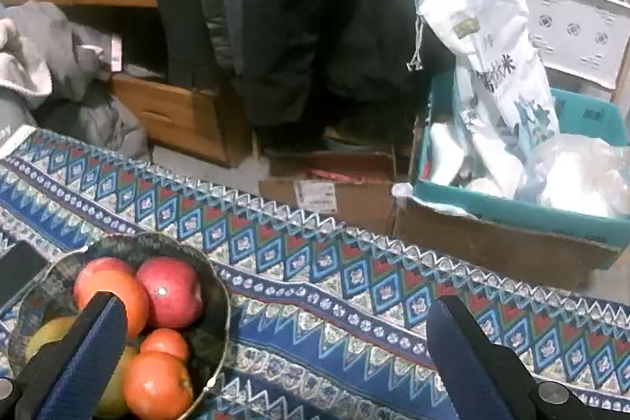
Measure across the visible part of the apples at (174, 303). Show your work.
True span ≈ 7.4 cm
Opposite edges: (161, 257), (182, 330)
Span in the image = √((182 − 161)² + (330 − 257)²) = 76 px
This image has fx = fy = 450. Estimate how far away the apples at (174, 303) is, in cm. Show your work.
Distance from the camera = focal length × true span / span in the image = 450 × 7.4 / 76 = 43.8 cm
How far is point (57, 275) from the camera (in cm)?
45.7
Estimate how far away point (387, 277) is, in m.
0.435
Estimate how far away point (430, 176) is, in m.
0.611
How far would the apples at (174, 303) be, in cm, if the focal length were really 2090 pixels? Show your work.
Distance from the camera = focal length × true span / span in the image = 2090 × 7.4 / 76 = 203.5 cm
